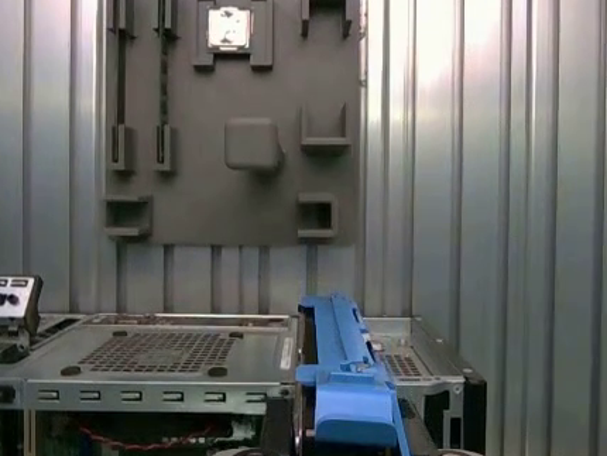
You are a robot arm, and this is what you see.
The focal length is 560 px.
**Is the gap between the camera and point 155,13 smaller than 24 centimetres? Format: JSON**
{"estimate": false}

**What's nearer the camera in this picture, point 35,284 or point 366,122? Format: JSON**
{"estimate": "point 35,284"}

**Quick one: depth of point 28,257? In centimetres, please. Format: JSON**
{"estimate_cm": 47.0}

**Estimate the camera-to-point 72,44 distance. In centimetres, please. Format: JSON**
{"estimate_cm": 45.9}

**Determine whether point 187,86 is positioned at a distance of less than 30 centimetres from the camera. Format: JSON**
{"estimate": false}

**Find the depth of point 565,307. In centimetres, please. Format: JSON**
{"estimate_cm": 46.5}

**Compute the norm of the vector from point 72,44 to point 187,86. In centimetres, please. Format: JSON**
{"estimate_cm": 10.5}

